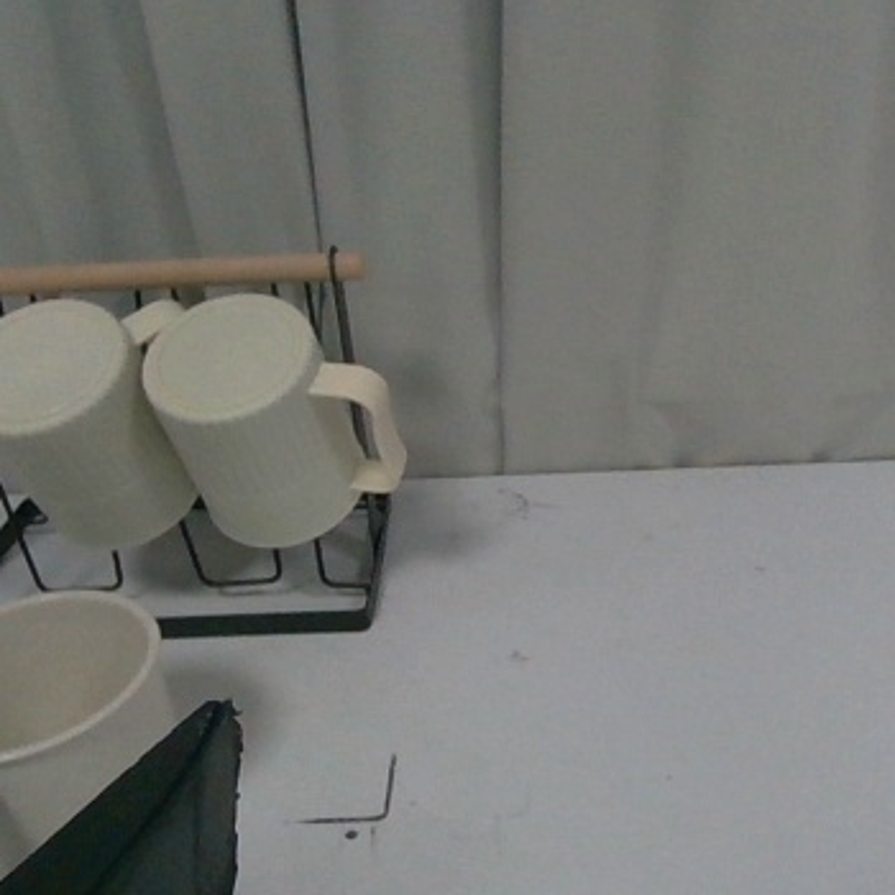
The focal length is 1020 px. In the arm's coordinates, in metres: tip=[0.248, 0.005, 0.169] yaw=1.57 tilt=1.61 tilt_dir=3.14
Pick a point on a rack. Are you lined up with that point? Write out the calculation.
Rack: pixel (310, 274)
Going straight down, the gripper lands: below the picture
Offset right in the picture ≈ -0.116 m
Offset up in the picture ≈ 0.395 m
Picture right, in the arm's axes = (cos(yaw), sin(yaw)) = (cos(1.57), sin(1.57)) = (0.001, 1.000)
Picture up, in the arm's axes = (-sin(yaw), cos(yaw)) = (-1.000, 0.001)
Move = offset right · picture right + offset up · picture up = -0.116 · (0.001, 1.000) + 0.395 · (-1.000, 0.001) = (-0.395, -0.116) m
Goal = tip + move = (0.248, 0.005) + (-0.395, -0.116) = (-0.147, -0.111) m
Distance to move = √((-0.395)² + (-0.116)²) = 0.412 m
Lined up (within 0.02 m)? 0.412 ≥ 0.02, so no
